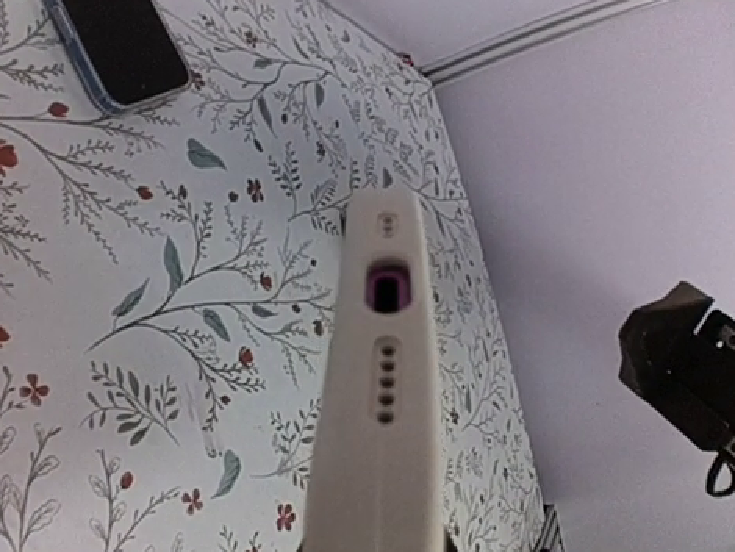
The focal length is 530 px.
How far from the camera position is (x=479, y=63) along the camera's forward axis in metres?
0.79

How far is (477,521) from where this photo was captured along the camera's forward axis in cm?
50.7

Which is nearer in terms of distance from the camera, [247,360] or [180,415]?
[180,415]

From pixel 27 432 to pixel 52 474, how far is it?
0.062ft

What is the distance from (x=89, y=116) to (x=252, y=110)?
14.2cm

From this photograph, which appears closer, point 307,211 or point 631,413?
point 307,211

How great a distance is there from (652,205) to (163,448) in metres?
0.71

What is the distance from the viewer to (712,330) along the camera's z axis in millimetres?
251

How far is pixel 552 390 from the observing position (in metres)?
0.78

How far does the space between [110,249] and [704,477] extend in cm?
83.8

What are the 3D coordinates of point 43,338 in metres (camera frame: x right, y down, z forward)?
(-0.129, 0.025, 0.185)

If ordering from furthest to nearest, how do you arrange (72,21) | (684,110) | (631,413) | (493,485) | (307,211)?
(631,413), (684,110), (493,485), (307,211), (72,21)

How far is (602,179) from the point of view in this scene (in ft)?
2.38

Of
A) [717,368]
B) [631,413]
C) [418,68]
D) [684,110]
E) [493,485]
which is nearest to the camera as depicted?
[717,368]

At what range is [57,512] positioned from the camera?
168 millimetres

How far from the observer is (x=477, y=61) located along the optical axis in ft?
2.58

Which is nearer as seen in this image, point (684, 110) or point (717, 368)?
point (717, 368)

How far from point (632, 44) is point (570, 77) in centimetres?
11.4

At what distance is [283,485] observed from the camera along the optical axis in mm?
284

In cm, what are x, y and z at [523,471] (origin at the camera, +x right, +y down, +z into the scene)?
(21.5, 27.1, 68.5)

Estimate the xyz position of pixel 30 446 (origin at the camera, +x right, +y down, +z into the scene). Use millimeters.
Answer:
(-127, 65, 167)

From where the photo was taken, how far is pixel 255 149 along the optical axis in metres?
0.35

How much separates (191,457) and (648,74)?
775 millimetres
